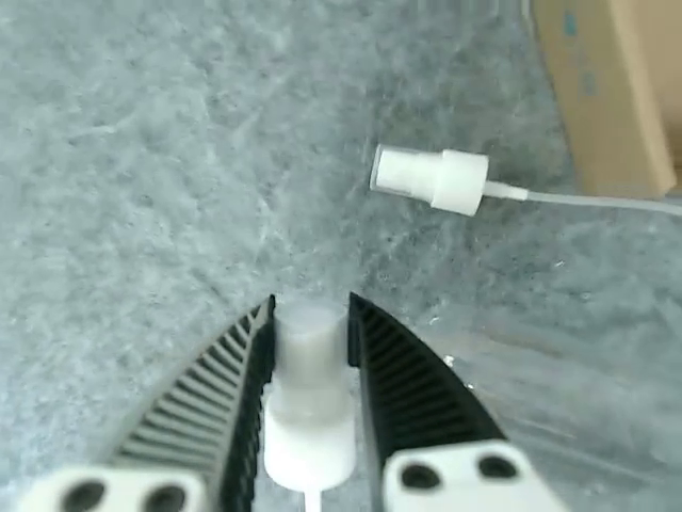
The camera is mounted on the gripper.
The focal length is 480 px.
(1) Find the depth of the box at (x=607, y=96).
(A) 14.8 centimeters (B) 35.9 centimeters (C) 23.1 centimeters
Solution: (A) 14.8 centimeters
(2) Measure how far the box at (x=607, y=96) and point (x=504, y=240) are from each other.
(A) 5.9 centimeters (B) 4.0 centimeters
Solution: (A) 5.9 centimeters
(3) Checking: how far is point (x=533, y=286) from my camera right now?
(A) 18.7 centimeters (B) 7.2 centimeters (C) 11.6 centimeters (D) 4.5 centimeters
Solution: (A) 18.7 centimeters
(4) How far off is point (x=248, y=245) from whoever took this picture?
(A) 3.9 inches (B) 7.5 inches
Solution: (B) 7.5 inches
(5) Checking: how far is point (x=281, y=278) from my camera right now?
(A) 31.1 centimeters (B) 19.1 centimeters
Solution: (B) 19.1 centimeters
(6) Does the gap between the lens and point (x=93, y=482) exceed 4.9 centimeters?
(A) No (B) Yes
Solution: (B) Yes
